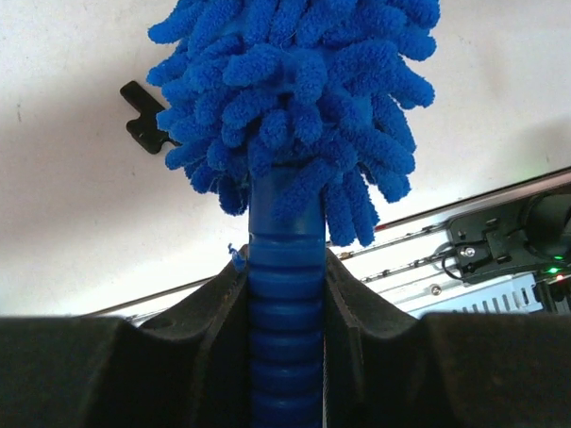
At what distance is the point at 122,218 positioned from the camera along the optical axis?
0.380m

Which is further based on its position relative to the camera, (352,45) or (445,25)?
(445,25)

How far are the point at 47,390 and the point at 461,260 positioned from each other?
39.8cm

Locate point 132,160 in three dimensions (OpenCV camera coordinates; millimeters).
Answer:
(-156, -55, 379)

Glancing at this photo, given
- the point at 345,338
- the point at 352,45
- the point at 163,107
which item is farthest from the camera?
the point at 163,107

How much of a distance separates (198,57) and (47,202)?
0.352 m

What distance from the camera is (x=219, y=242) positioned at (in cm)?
38.1

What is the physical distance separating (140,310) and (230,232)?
123 millimetres

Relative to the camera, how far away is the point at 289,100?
10.1cm

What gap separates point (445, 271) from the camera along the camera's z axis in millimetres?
379

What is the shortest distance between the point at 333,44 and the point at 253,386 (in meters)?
0.102

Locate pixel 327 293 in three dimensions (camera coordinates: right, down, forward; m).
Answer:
(0.012, 0.023, 0.105)

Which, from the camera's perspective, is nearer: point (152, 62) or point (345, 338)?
point (345, 338)

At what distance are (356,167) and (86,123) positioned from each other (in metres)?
0.357

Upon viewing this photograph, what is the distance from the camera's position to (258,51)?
0.309ft

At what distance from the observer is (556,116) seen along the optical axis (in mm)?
380

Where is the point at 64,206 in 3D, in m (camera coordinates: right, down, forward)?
(-0.226, -0.007, 0.379)

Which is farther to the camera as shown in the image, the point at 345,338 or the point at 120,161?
the point at 120,161

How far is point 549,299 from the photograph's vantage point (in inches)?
14.99

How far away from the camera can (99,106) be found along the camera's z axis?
0.377 m

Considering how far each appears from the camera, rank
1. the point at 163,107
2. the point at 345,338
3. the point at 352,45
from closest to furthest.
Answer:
the point at 345,338
the point at 352,45
the point at 163,107

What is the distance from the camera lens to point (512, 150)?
0.380 metres

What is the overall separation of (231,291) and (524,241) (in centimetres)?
37.5
